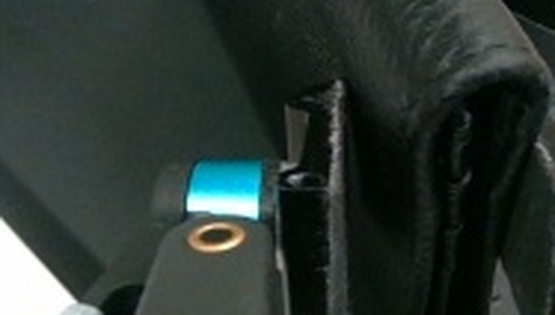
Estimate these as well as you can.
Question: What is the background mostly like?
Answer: Dark and plain

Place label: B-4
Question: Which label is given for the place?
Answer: The place label is B-4.

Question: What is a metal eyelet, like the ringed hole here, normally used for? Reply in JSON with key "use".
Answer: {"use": "reinforcing a hole"}

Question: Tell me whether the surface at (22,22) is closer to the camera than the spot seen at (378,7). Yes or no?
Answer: no

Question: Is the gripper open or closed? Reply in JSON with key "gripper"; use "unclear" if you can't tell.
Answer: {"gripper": "unclear"}

